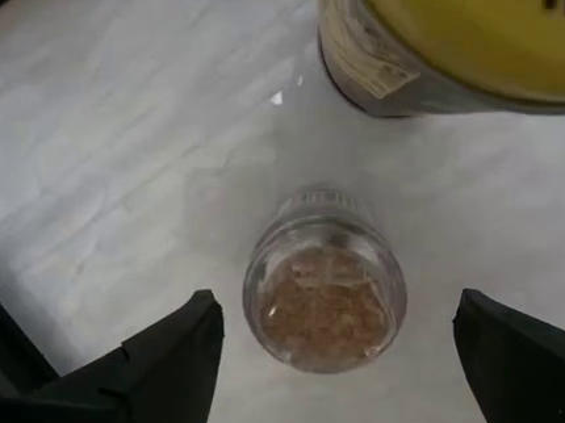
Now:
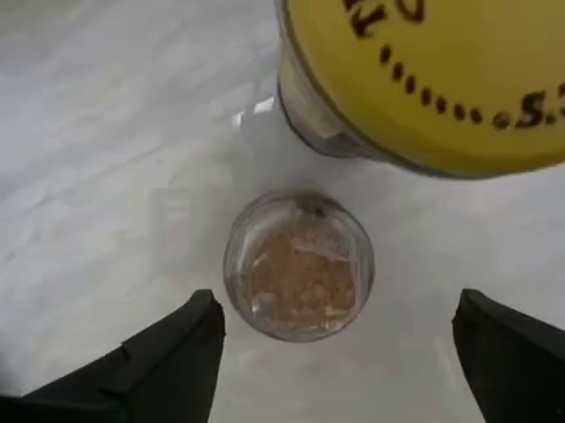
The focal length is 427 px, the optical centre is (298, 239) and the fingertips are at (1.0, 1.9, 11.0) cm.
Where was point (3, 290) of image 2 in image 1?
[78, 303]
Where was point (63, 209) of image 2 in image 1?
[121, 215]
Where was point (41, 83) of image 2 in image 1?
[80, 91]
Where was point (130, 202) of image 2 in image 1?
[180, 201]
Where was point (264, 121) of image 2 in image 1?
[309, 92]
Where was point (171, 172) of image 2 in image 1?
[218, 164]
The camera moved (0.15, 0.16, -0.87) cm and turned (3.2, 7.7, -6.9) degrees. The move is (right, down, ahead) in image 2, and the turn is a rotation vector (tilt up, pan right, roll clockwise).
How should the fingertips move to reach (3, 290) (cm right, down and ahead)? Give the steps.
Same point in image 1: (78, 303)
Lens distortion: small, but the shift is too small to rely on once the turn is undone
Depth ~ 15.0 cm
Right of the camera = (x - centre x) * depth / focal length = (3 - 298) * 15.0 / 427 = -10.4 cm
Down from the camera = (y - centre y) * depth / focal length = (290 - 239) * 15.0 / 427 = 1.8 cm
Offset = (right, down, depth) - fingertips = (-10.4, 1.8, 15.0) - (1.0, 1.9, 11.0) = (-11.4, -0.1, 4.0) cm
Is that point where the fingertips would close? no
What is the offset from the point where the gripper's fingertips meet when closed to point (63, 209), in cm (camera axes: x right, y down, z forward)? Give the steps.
Same point in image 1: (121, 215)
Lens distortion: small
Without the rotation = (121, 215) rotated by (-3.2, -7.7, 6.9) degrees = (53, 212)
Parallax in x = 53 - 63 = -10 px
Pixels from centre = 53 - 298 = -245 px
Depth = (focal length * move right - pixels from centre * move ahead) / parallax = (427 * 0.15 - (-245) * (-0.87)) / (-10) = (64.05 - 213.15) / (-10) = -149.1 / (-10) = 14.9 cm
Right of the camera = (x - centre x) * depth / focal length = (63 - 298) * 14.9 / 427 = -8.2 cm
Down from the camera = (y - centre y) * depth / focal length = (209 - 239) * 14.9 / 427 = -1.0 cm
Offset = (right, down, depth) - fingertips = (-8.2, -1.0, 14.9) - (1.0, 1.9, 11.0) = (-9.2, -2.9, 3.9) cm
Is that point where the fingertips would close? no
